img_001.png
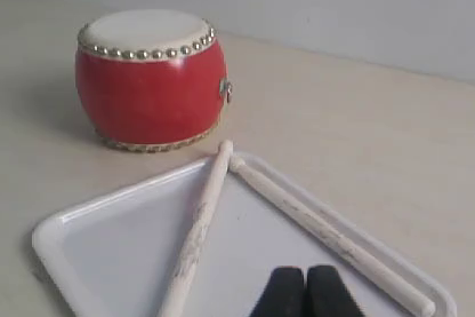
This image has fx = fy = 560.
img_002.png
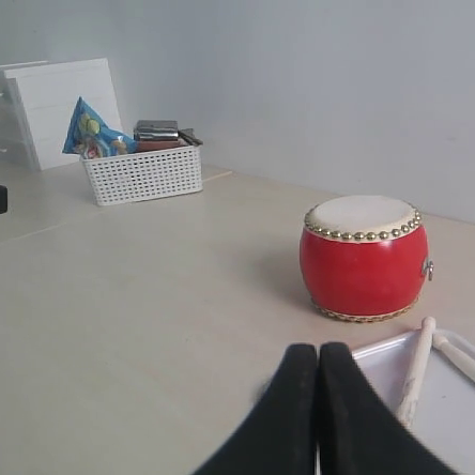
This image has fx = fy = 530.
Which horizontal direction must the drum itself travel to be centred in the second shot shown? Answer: left
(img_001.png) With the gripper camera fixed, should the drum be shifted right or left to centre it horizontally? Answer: right
